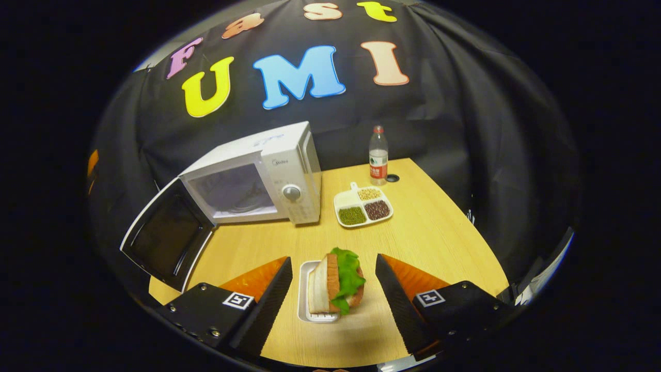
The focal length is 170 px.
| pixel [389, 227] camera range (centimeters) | 38.7 |
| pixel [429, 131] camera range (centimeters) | 60.4 |
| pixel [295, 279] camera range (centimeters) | 30.3 |
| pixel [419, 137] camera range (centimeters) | 62.6 |
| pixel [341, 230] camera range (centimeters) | 41.3 |
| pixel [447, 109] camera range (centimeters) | 52.6 |
